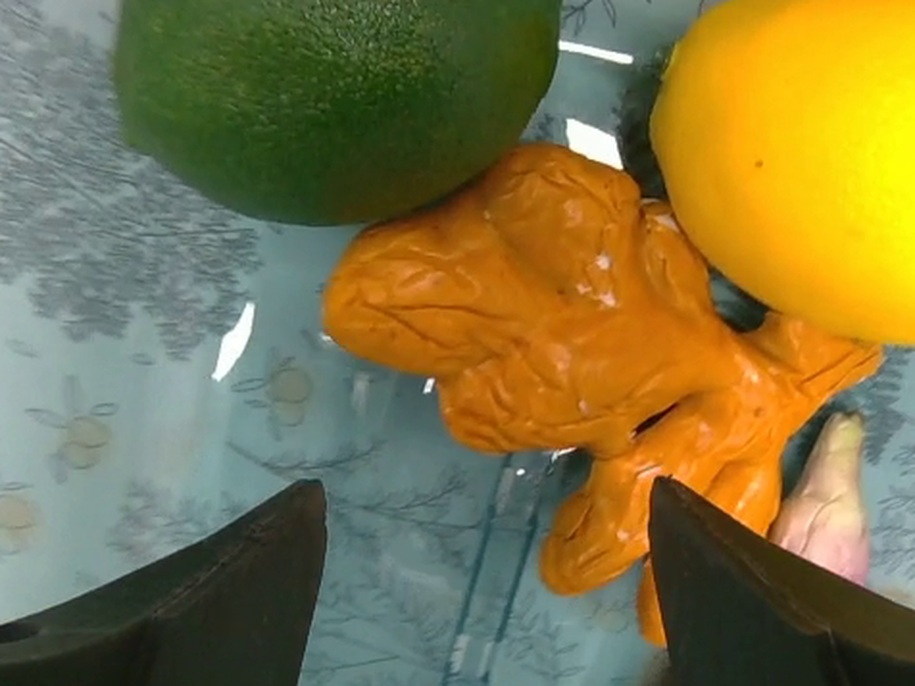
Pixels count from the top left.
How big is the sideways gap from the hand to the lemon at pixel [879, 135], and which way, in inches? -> Close to 2.6 inches to the right.
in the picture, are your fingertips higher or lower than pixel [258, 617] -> The fingertips are higher in the picture.
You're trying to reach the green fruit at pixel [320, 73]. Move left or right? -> Left, no doubt.
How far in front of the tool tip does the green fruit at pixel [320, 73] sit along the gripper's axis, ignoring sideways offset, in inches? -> Around 1.4 inches forward.
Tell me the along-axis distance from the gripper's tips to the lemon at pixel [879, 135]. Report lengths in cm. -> Something like 3.2 centimeters.
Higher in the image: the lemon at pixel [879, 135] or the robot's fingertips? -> In the image, the lemon at pixel [879, 135] appears higher than the robot's fingertips.
